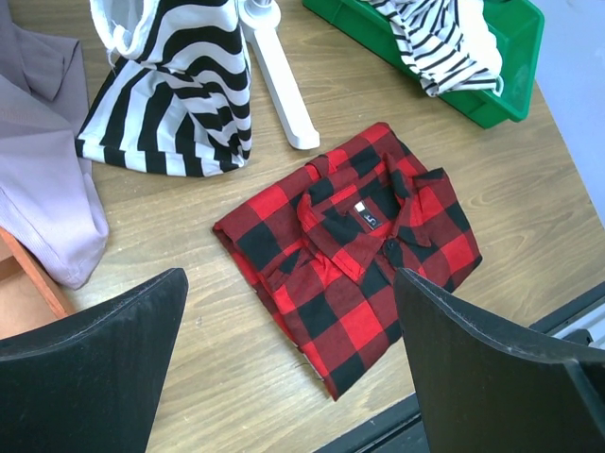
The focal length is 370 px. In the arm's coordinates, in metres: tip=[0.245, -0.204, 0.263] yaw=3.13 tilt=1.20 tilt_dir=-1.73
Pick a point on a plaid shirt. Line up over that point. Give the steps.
Plaid shirt: pixel (319, 243)
Where the gripper would land: (210, 317)
Gap right in the picture ≈ 0.104 m
Gap up in the picture ≈ 0.078 m
Picture right, in the arm's axes = (cos(yaw), sin(yaw)) = (cos(3.13), sin(3.13)) = (-1.000, 0.012)
Picture up, in the arm's axes = (-sin(yaw), cos(yaw)) = (-0.012, -1.000)
Move = gap right × picture right + gap up × picture up = 0.104 × (-1.000, 0.012) + 0.078 × (-0.012, -1.000) = (-0.105, -0.077) m
New position = tip + move = (0.245, -0.204) + (-0.105, -0.077) = (0.140, -0.281) m
Distance to move = √((-0.105)² + (-0.077)²) = 0.130 m
Lined up before moving (within 0.02 m)? 0.130 ≥ 0.02, so no
